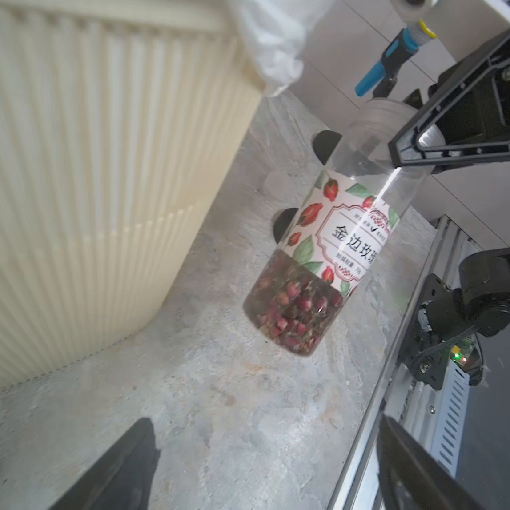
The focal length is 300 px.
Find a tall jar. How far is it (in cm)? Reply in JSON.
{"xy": [355, 205], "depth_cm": 19.9}
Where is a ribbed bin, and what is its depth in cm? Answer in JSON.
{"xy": [56, 105], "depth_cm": 7.5}
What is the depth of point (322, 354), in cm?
37.6
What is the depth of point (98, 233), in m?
0.127
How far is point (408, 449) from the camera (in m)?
0.076
